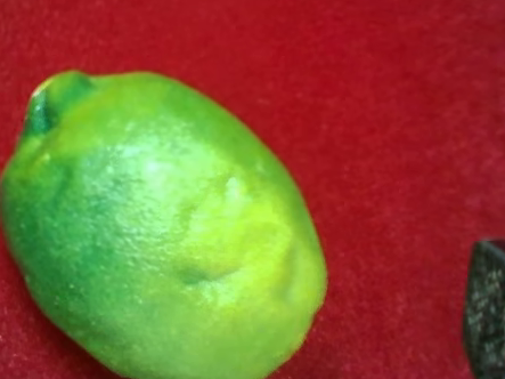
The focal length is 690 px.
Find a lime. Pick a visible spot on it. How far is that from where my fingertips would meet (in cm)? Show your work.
Where the fingertips would meet: pixel (210, 287), depth ≈ 12.0 cm
Lime: pixel (161, 228), depth ≈ 13.3 cm
Ahead = object depth − fingertip depth = 13.3 − 12.0 = 1.3 cm
Right of the fingertips ≈ -0.9 cm
Down from the fingertips ≈ -0.8 cm
Distance = √(ahead² + right² + down²) = √(1.3² + (-0.9)² + (-0.8)²) = 1.8 cm
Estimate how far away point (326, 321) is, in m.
0.203
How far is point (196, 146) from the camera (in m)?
0.139
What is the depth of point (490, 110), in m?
0.212
